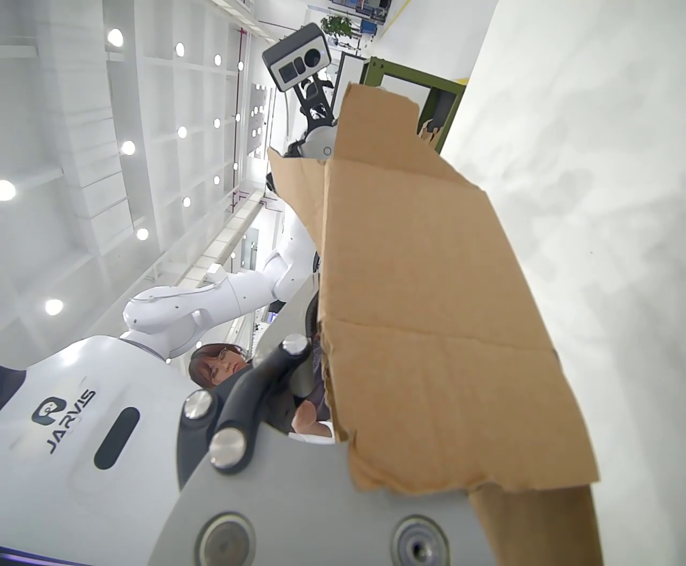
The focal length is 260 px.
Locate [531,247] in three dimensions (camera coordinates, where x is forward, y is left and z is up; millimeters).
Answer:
(288, -235, 27)

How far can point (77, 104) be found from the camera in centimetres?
318.3

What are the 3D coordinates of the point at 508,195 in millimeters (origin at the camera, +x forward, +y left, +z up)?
(332, -237, 101)

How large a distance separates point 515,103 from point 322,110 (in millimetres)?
277

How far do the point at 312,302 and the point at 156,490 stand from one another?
35.3cm

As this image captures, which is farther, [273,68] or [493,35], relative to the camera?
[493,35]

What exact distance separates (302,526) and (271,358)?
0.141 feet

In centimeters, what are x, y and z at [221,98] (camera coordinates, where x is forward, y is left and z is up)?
(583.5, 269.4, 408.3)

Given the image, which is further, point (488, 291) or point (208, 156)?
point (208, 156)

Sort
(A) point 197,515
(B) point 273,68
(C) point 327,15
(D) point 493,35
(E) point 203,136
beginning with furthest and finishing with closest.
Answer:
(E) point 203,136, (C) point 327,15, (D) point 493,35, (B) point 273,68, (A) point 197,515

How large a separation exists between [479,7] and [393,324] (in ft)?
7.405

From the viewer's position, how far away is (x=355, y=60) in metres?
1.276

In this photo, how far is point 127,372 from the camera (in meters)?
0.319

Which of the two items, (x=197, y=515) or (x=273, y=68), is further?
(x=273, y=68)

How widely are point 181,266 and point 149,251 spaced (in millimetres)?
779

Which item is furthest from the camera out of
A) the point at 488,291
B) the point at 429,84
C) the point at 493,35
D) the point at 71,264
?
the point at 71,264

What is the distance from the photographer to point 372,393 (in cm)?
5.8

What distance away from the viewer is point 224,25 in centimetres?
521.1

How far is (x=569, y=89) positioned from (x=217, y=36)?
7.498 metres

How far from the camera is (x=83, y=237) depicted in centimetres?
384.6

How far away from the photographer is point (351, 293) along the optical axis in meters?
0.072

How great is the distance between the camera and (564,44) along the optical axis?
262mm

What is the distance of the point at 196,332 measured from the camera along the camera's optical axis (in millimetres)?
513
